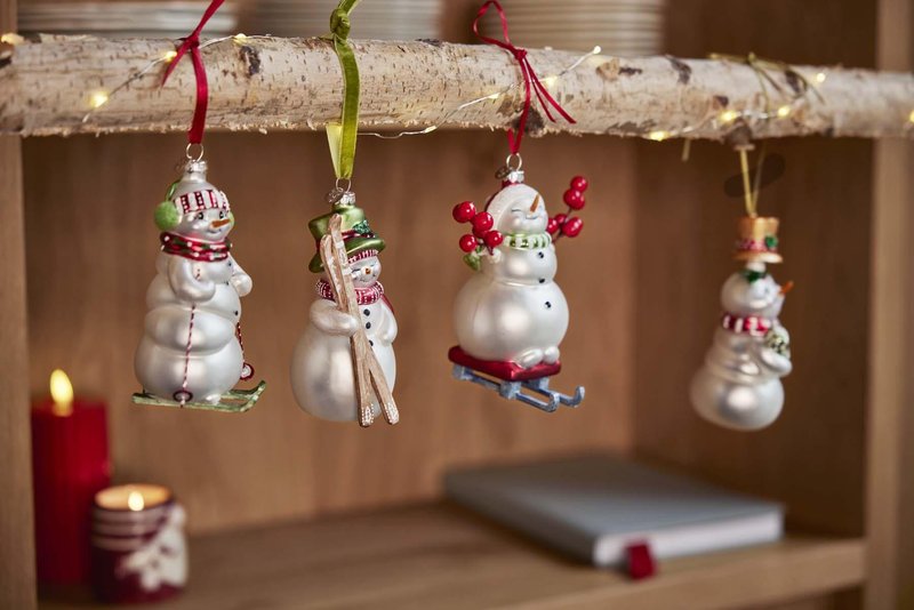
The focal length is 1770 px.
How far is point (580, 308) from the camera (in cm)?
143.3
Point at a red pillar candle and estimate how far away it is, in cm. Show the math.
Location: (66, 480)
Edges: (62, 583), (64, 375)
Size in pixels = √((64 − 62)² + (583 − 375)²) = 208 px
True size ≈ 13.7 cm
Depth = focal length × true size / size in pixels = 1770 × 13.7 / 208 = 116.6 cm
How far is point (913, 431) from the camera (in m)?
1.25
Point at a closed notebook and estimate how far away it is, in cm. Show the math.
Location: (616, 508)
Edges: (445, 488), (783, 527)
Size in pixels = √((783 − 445)² + (527 − 488)²) = 340 px
True size ≈ 24.7 cm
Depth = focal length × true size / size in pixels = 1770 × 24.7 / 340 = 128.6 cm
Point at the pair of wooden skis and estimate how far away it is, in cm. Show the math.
Location: (358, 339)
Edges: (330, 218), (387, 422)
Size in pixels = √((387 − 330)² + (422 − 218)²) = 212 px
True size ≈ 10.9 cm
Depth = focal length × true size / size in pixels = 1770 × 10.9 / 212 = 91.0 cm
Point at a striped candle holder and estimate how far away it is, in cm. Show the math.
Location: (137, 544)
Edges: (136, 484), (138, 602)
Size in pixels = √((138 − 136)² + (602 − 484)²) = 118 px
True size ≈ 7.6 cm
Depth = focal length × true size / size in pixels = 1770 × 7.6 / 118 = 114.0 cm
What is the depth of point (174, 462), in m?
1.28
